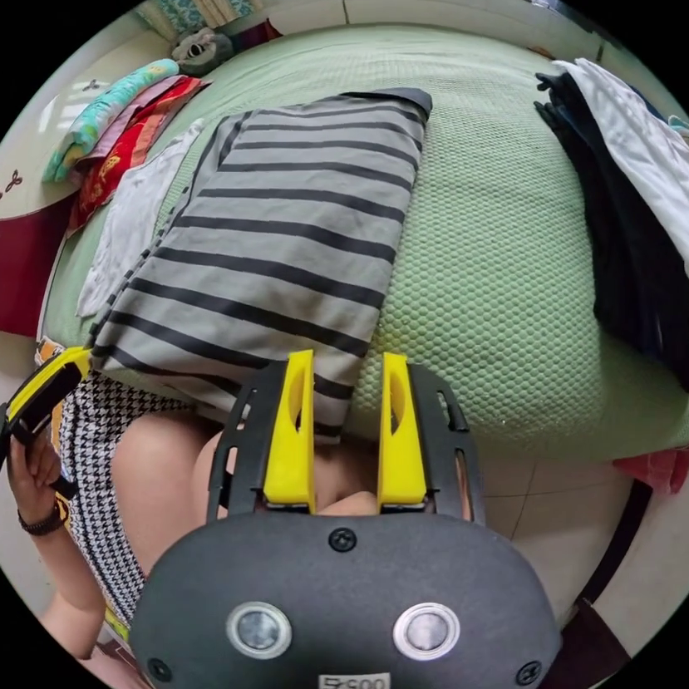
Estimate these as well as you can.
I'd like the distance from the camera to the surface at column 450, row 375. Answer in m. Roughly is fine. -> Looks like 0.16m.
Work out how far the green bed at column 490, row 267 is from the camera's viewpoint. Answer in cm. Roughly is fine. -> Its depth is about 15cm.
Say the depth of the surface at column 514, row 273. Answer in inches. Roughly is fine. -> About 6in from the camera.
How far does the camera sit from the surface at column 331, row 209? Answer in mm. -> I'd say 163mm.
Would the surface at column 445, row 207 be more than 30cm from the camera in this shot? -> nope
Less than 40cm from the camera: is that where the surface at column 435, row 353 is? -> yep
